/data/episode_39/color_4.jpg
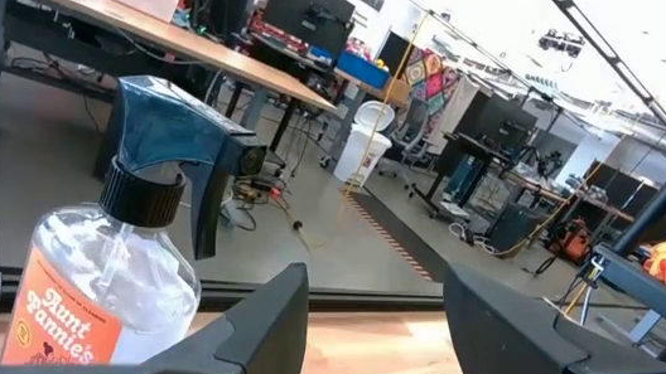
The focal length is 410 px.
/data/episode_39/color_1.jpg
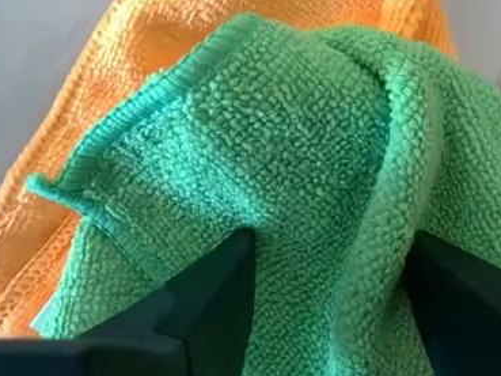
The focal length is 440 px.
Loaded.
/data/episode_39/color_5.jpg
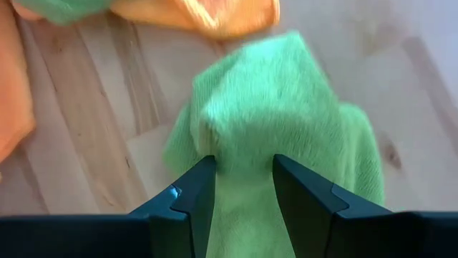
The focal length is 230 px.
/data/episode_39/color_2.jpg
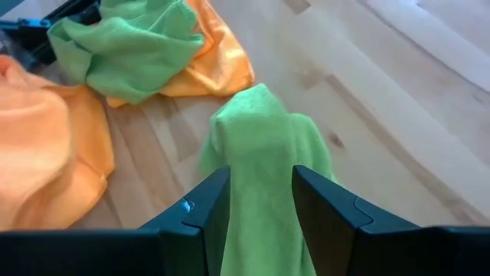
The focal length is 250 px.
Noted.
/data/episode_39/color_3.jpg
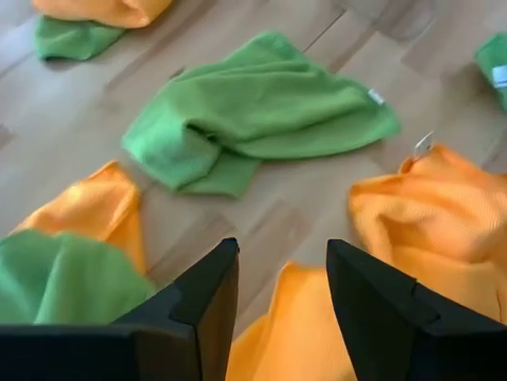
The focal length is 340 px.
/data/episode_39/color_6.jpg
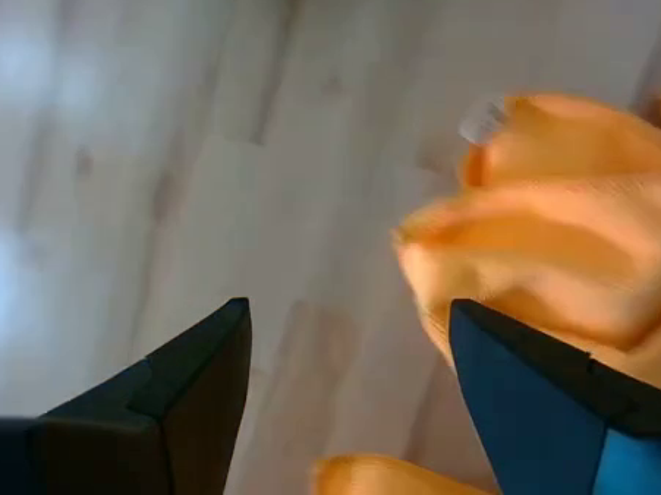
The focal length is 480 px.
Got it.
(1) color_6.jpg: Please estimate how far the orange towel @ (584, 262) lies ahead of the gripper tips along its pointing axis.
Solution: 7.6 centimetres.
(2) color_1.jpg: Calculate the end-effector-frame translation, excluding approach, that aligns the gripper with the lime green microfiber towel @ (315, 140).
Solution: Left 0.5 centimetres, up 2.9 centimetres.
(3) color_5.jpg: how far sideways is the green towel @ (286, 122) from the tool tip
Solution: Right 1.6 centimetres.
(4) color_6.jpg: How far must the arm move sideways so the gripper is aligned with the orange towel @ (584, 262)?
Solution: Right 9.9 centimetres.
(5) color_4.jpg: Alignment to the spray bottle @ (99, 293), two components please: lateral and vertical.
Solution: Left 11.2 centimetres, down 3.6 centimetres.
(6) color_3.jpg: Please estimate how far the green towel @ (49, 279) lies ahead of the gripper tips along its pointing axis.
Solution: 10.9 centimetres.
